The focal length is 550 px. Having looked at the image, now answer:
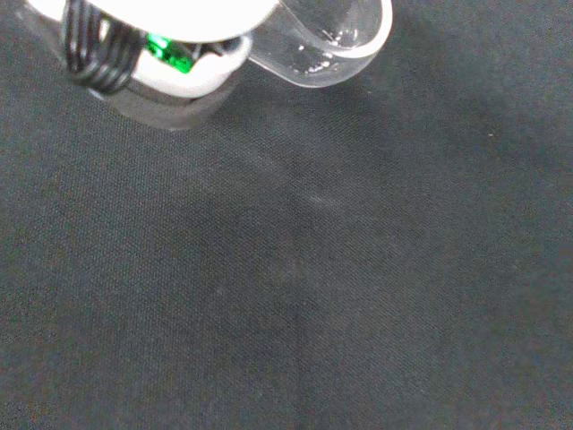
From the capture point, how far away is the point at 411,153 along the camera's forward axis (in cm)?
17.7

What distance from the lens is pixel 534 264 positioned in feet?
0.58

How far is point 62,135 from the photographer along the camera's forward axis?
15.1cm

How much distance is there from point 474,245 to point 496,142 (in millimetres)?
39

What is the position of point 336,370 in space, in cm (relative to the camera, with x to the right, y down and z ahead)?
(1.3, 4.2, 14.9)

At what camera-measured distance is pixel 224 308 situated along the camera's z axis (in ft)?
0.48

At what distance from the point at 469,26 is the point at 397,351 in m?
0.12

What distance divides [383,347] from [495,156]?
0.08 m

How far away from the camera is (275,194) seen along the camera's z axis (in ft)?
0.53

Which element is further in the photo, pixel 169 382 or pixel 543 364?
pixel 543 364

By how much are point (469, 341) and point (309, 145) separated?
0.247ft

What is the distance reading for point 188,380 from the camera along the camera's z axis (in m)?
0.14

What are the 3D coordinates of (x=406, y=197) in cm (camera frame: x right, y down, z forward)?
(3.7, -0.6, 17.1)

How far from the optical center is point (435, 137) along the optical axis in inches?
7.15

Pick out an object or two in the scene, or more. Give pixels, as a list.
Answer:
- weighing funnel [331, 37]

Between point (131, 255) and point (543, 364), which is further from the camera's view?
point (543, 364)

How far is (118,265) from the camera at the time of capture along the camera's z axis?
0.14 meters
